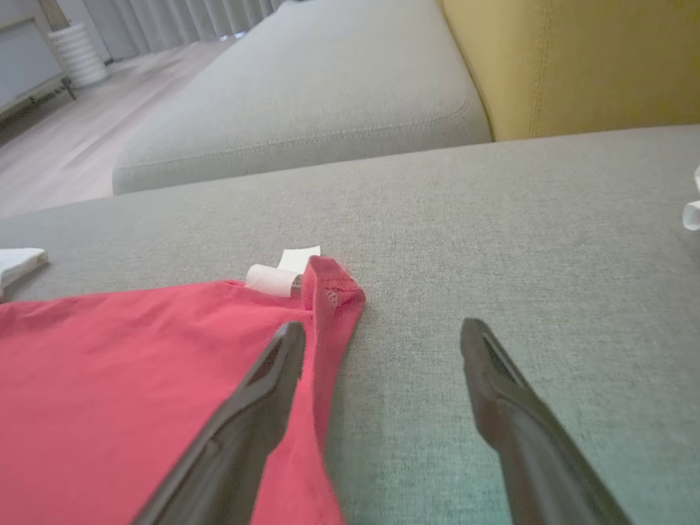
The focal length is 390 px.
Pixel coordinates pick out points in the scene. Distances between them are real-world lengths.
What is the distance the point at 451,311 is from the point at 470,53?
2.049ft

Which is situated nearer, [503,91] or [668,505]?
[668,505]

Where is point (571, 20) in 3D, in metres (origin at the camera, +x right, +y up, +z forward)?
(0.208, 0.228, 0.366)

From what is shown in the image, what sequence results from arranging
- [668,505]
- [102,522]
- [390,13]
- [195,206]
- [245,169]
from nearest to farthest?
[668,505], [102,522], [195,206], [245,169], [390,13]

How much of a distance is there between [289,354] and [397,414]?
76mm

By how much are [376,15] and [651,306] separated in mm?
972

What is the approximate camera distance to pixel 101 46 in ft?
11.700

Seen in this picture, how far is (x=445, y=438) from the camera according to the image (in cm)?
13.9

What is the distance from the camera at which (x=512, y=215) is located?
235mm

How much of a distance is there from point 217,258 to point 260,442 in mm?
197

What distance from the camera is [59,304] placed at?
0.244m

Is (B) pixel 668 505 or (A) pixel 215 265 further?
(A) pixel 215 265

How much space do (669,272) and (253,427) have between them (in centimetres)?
20.4

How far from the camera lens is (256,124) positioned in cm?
55.6

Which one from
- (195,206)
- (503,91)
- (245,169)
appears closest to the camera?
(195,206)

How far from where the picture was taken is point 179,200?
359 mm

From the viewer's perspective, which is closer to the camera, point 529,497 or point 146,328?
point 529,497

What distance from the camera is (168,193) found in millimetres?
381

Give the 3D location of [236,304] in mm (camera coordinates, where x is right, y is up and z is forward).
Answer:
(-59, -22, 206)

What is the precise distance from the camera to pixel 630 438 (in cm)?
12.5

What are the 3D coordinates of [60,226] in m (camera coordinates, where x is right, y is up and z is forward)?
(-0.263, 0.032, 0.370)

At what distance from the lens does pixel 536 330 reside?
16.6 centimetres

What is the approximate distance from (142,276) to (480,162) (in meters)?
0.257
